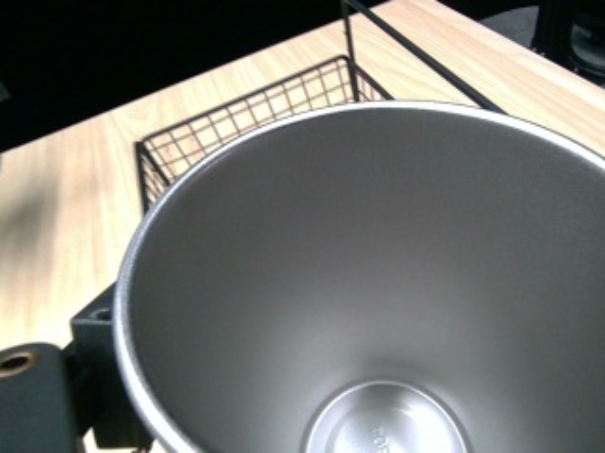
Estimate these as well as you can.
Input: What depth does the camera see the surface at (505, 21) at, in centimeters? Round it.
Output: 142 cm
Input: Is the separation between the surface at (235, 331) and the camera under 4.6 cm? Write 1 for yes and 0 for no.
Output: 0
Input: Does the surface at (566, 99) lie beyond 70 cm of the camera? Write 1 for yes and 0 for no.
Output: 0
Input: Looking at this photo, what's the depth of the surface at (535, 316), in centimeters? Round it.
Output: 8 cm
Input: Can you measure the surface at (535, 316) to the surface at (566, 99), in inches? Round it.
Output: 12 in
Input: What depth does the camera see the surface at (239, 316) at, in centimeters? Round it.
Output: 9 cm
